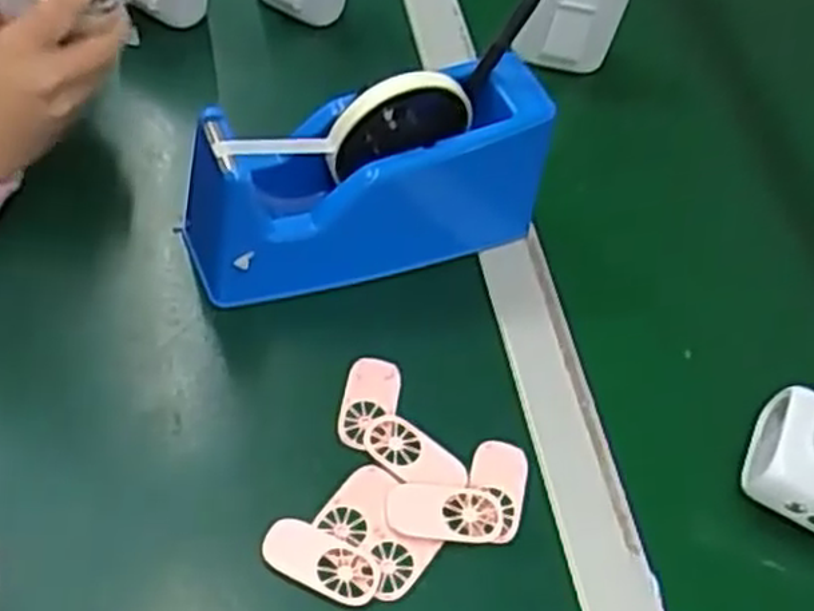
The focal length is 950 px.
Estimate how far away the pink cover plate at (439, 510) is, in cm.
47.5
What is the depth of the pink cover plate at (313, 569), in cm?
45.9
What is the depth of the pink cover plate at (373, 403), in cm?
51.3
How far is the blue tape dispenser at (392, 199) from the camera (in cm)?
53.5
